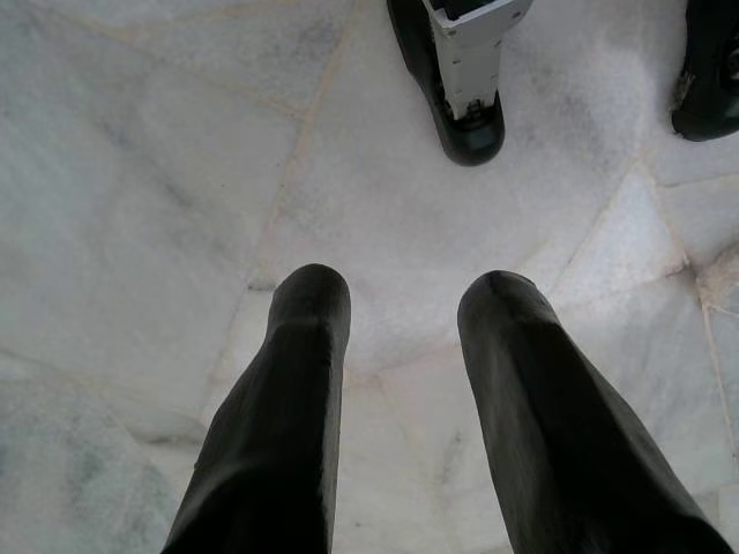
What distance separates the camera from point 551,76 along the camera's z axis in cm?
45.1

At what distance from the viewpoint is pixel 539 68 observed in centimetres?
44.8

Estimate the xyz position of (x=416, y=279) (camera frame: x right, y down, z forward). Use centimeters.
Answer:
(4.7, -0.6, 51.9)

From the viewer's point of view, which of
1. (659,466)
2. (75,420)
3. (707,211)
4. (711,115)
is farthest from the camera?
(75,420)

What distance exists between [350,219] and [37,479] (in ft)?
1.760

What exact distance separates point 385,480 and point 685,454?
1.260 feet

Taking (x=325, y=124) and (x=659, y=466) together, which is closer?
(x=659, y=466)

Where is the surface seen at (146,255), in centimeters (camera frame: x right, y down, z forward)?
(-25.3, -3.4, 51.2)

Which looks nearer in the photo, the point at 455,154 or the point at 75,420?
the point at 455,154

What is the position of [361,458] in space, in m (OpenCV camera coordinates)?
(-0.015, 0.218, 0.589)

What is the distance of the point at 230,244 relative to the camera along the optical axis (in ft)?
1.657

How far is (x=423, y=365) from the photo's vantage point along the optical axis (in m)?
0.550

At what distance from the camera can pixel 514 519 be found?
72 mm

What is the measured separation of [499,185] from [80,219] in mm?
452

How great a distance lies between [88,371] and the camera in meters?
0.555

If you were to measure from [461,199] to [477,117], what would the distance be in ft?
0.326

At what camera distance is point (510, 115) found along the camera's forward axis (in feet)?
1.519

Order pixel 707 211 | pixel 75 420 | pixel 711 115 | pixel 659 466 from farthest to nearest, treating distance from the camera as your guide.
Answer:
pixel 75 420 → pixel 707 211 → pixel 711 115 → pixel 659 466

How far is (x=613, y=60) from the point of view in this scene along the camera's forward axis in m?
0.444

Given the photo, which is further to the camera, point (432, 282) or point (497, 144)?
point (432, 282)

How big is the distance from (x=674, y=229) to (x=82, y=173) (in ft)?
2.080

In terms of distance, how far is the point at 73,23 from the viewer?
431mm

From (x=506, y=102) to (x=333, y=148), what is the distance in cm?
17.9
